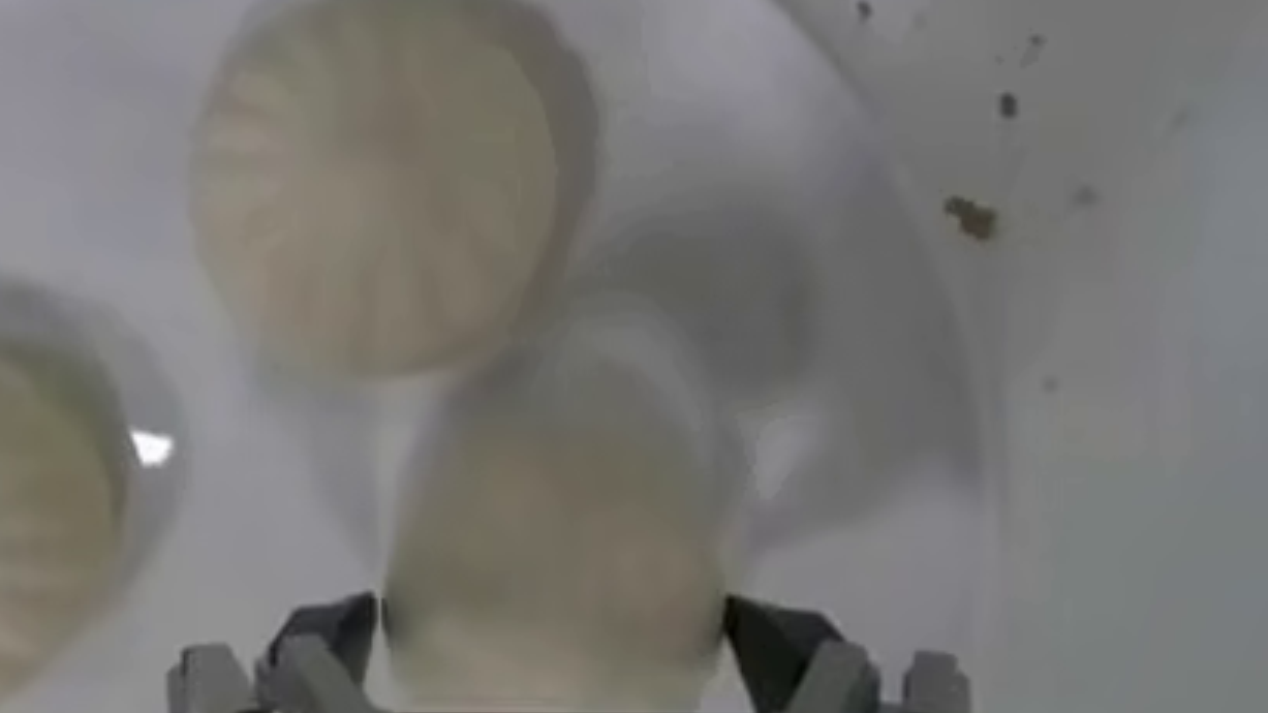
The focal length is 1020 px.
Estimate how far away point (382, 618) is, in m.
0.237
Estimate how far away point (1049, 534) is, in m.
0.265
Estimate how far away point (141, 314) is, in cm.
23.3
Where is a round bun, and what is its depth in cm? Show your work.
Pixel: (559, 587)
Edge pixels: (393, 559), (721, 570)
Size in the image = sqrt((721 - 393)**2 + (570 - 559)**2) = 328 px
Real size ~ 7.6 cm
Distance from the camera = focal length * real size / size in the image = 1020 * 7.6 / 328 = 23.6 cm
